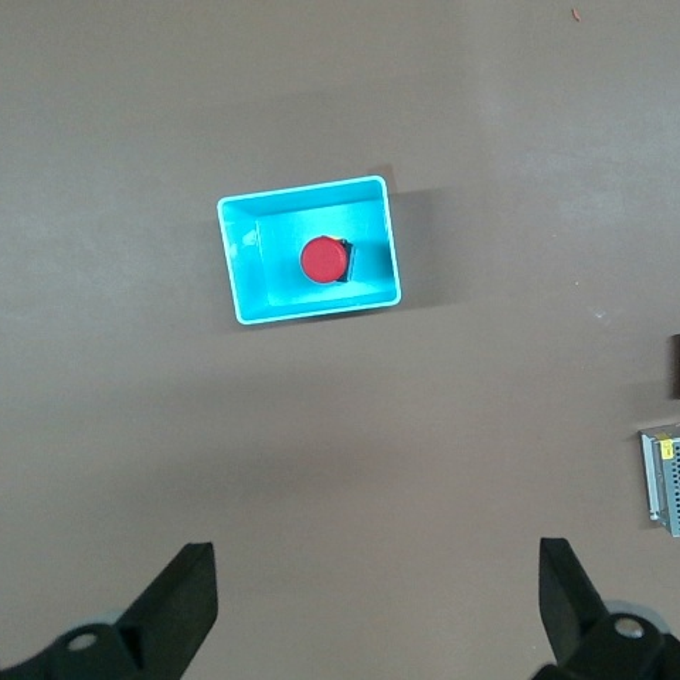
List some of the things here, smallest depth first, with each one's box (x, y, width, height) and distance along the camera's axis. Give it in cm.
red button: [300, 237, 48, 46], 45.7 cm
blue plastic tray: [218, 176, 183, 148], 53.3 cm

